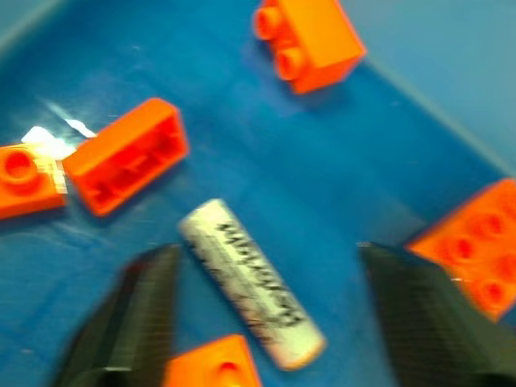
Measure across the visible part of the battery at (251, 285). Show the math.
True size ≈ 5.5 cm
Opposite edges: (195, 209), (309, 362)
Size in pixels = √((309 - 195)² + (362 - 209)²) = 191 px
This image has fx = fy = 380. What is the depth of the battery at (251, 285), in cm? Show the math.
Depth = focal length · true size / size in pixels = 380 · 5.5 / 191 = 10.9 cm
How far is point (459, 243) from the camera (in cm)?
11.7
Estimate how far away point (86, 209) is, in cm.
11.5
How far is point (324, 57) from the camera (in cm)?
12.6
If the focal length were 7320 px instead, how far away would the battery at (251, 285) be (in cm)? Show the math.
Depth = focal length · true size / size in pixels = 7320 · 5.5 / 191 = 210.8 cm
